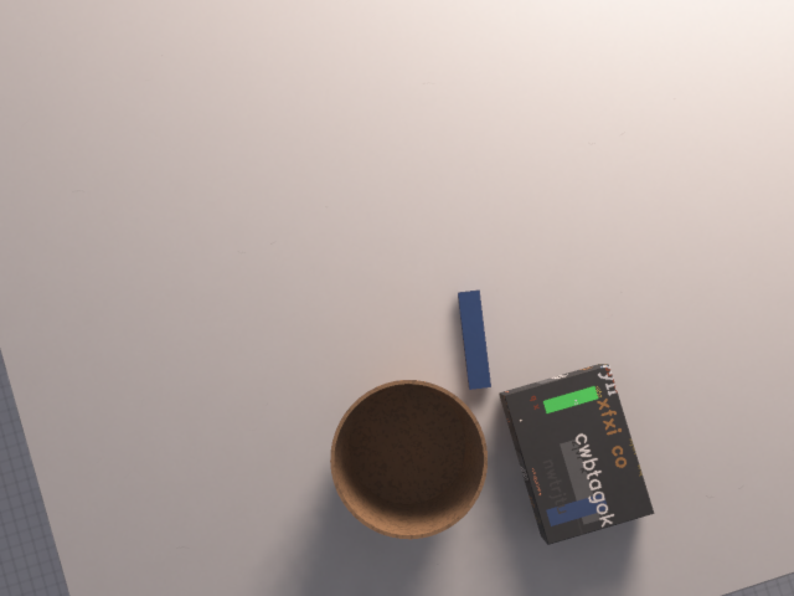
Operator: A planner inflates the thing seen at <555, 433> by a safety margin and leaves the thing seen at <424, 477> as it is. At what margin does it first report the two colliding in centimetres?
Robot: 2.8 centimetres.
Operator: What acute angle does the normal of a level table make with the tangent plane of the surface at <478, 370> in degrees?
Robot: 90 degrees.
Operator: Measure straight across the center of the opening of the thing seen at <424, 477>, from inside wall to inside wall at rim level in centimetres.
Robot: 9.2 centimetres.
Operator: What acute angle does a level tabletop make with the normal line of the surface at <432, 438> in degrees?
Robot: 90 degrees.
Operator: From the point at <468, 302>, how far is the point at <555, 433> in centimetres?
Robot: 11.0 centimetres.
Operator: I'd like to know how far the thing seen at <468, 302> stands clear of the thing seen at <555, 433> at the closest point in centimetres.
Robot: 0.7 centimetres.
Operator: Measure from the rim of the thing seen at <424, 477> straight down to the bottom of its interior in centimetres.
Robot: 8.1 centimetres.
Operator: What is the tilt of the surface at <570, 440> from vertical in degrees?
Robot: 90 degrees.
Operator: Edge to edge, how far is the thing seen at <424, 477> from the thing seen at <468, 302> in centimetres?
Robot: 1.5 centimetres.
